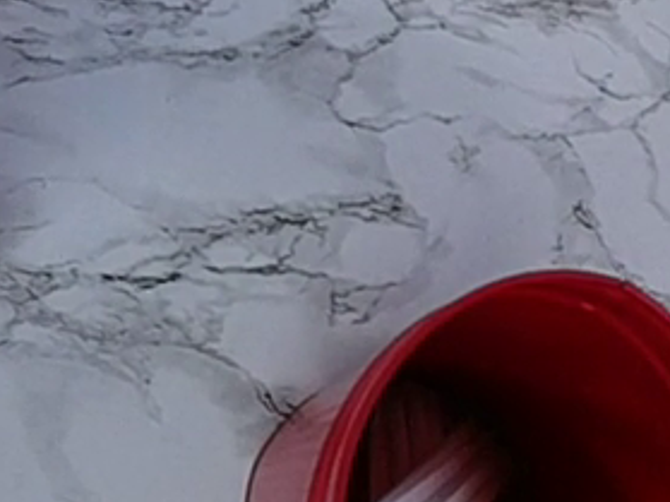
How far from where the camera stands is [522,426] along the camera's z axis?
274 mm

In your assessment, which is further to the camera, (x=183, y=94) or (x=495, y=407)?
(x=183, y=94)

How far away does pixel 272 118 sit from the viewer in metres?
0.344

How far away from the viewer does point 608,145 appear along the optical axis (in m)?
0.376

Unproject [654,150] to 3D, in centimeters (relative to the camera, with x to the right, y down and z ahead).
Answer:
(15.5, -4.8, 38.1)

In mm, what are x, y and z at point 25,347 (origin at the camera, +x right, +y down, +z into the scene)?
(-116, 36, 295)

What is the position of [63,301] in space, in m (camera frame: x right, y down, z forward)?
(-0.103, 0.019, 0.304)

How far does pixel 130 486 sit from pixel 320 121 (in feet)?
0.550

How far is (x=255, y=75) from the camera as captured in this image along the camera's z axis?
348 millimetres

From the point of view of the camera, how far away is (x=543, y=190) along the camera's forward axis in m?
0.360

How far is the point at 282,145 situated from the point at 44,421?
0.480 ft

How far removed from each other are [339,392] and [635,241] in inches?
6.25

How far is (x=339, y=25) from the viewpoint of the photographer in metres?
0.365

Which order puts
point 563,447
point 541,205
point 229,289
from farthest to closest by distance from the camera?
point 541,205
point 229,289
point 563,447

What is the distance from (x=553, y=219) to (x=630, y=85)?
0.298 feet

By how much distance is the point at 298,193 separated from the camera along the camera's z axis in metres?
0.336

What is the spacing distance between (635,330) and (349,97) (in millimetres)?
194

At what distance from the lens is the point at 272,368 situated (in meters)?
0.313

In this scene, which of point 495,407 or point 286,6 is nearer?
point 495,407

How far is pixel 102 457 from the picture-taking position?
0.950 ft

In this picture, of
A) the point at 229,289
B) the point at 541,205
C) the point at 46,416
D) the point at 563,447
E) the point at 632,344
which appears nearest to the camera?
the point at 632,344
